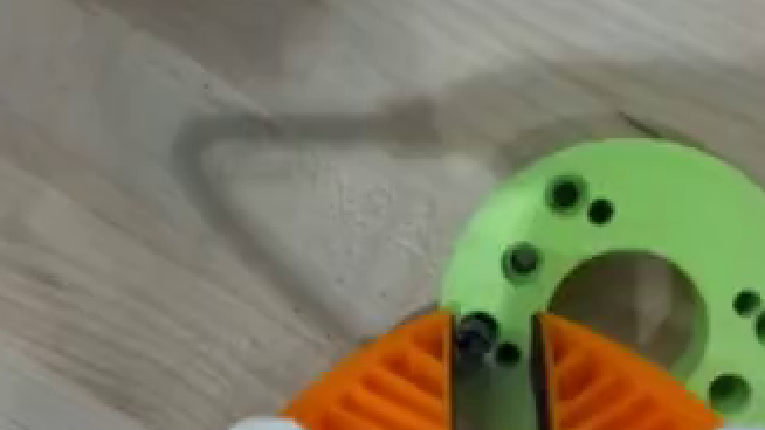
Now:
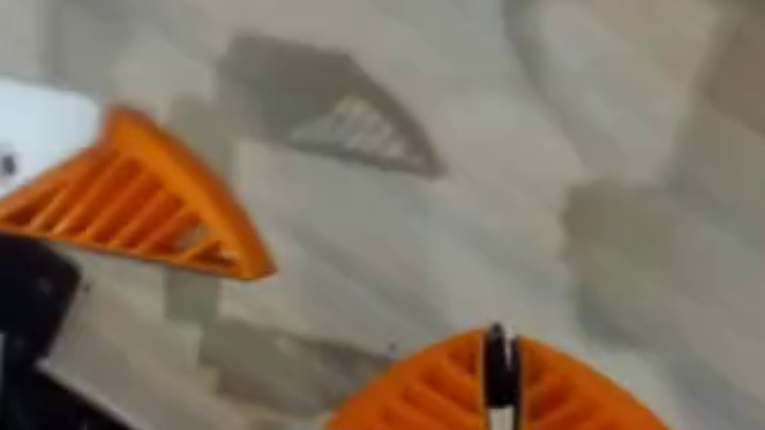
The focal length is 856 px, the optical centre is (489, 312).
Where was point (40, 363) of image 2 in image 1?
out of view
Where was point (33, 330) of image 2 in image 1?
out of view
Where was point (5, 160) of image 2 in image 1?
out of view
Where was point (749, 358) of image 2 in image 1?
out of view
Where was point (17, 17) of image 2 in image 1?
out of view
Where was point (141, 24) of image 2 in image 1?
out of view
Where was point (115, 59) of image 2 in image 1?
out of view
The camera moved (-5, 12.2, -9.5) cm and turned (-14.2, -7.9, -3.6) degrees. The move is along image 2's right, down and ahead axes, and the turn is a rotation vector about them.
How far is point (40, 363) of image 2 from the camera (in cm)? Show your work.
Same point in image 1: out of view, so can't triangulate
Estimated depth ≈ 45.7 cm
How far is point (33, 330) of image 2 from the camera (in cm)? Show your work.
Same point in image 1: out of view, so can't triangulate
Estimated depth ≈ 43.7 cm
